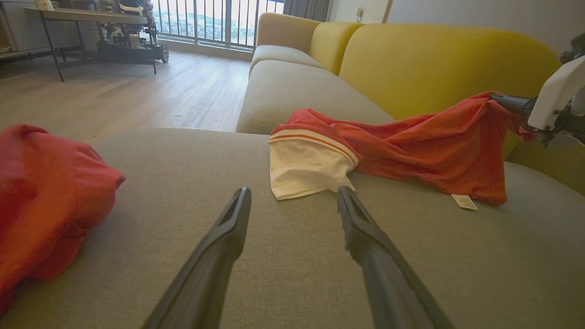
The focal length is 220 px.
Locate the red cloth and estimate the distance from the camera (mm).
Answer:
(412,137), 351 mm

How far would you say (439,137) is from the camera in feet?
1.14

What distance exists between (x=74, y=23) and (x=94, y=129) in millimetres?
1830

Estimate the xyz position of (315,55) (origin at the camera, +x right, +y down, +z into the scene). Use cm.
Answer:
(22.7, -96.5, 209.8)

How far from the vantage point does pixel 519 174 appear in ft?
1.62

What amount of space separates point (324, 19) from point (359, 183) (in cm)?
329.3

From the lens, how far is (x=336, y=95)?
0.93 metres

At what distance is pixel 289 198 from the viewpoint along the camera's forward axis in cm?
29.4

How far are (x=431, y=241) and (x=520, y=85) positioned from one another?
0.62 metres

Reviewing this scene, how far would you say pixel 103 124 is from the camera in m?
1.14

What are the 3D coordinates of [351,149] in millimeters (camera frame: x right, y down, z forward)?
(91, -12, 340)

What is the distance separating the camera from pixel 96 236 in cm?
21.4

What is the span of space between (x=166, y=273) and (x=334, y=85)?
1.05m

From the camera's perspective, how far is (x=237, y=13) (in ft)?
10.13

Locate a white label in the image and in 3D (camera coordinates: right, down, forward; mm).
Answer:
(464, 202), at (270, 70, 342)

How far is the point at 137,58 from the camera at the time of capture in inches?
88.62

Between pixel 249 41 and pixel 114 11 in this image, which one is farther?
pixel 249 41

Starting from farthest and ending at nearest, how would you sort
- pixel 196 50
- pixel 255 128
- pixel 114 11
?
pixel 196 50 → pixel 114 11 → pixel 255 128

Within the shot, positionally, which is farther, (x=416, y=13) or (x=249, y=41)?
(x=249, y=41)
